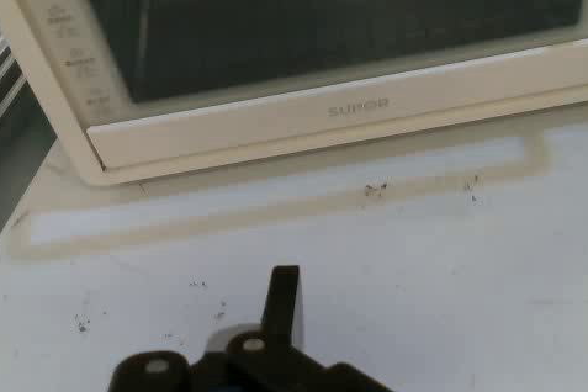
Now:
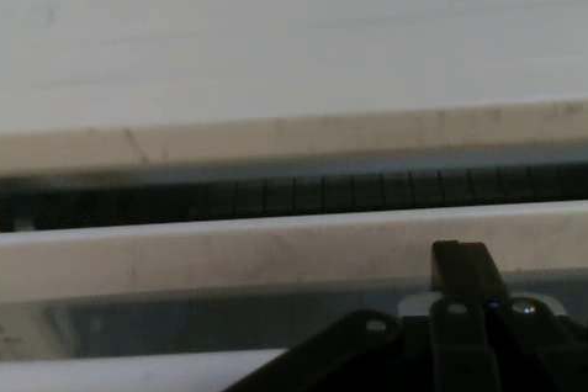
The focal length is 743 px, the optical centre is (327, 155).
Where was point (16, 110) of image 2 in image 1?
out of view
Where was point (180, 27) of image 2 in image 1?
out of view
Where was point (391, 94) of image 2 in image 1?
out of view
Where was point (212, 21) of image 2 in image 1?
out of view
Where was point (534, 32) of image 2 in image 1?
out of view
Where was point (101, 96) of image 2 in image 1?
out of view
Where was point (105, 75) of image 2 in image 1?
out of view
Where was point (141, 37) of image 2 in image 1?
out of view
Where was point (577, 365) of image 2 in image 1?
on the gripper
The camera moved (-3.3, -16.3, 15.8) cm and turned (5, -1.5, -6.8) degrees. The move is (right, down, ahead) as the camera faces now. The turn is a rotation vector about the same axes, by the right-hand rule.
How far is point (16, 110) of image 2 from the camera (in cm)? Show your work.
In image 1: out of view, so can't triangulate
Depth ≈ 22.8 cm
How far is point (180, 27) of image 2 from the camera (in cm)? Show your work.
In image 1: out of view, so can't triangulate
Depth ≈ 26.0 cm
